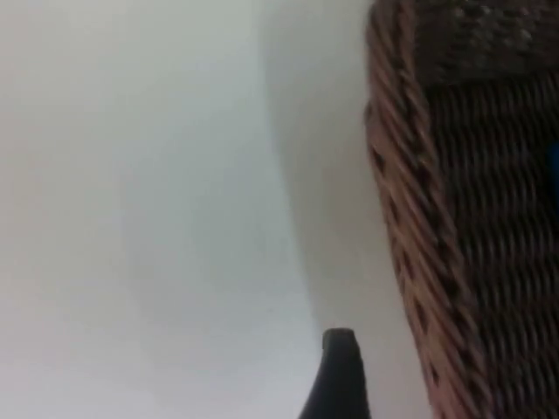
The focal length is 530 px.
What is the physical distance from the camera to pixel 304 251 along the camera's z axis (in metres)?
0.26

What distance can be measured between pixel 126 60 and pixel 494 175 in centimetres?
19.1

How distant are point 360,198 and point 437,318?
0.08 m

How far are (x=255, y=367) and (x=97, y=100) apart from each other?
0.14 meters

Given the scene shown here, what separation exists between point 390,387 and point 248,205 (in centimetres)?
11.1

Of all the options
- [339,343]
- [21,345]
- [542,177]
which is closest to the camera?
[339,343]

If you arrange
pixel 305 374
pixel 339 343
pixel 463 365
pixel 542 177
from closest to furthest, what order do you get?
1. pixel 339 343
2. pixel 463 365
3. pixel 305 374
4. pixel 542 177

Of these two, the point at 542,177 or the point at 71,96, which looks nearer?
the point at 71,96

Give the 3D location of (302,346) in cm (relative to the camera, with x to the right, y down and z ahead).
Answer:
(0.9, 5.9, 25.1)

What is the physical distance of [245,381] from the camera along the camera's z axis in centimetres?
24.2

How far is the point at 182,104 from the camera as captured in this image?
0.25 metres

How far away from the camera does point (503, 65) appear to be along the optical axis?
0.946 ft

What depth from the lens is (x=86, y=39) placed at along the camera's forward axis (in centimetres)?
24.6

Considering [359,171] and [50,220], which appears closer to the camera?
[50,220]

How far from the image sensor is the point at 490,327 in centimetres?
26.5

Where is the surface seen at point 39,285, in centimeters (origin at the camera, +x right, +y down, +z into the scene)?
(-10.2, 2.8, 22.7)

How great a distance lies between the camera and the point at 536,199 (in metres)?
0.28

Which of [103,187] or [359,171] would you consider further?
[359,171]

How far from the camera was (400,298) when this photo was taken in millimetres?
266

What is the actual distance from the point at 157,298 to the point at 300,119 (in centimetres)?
11.1

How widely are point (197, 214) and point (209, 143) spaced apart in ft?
0.11

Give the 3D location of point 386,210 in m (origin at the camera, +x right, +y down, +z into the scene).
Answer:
(0.050, -0.004, 0.257)

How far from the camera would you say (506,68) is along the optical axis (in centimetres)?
29.0
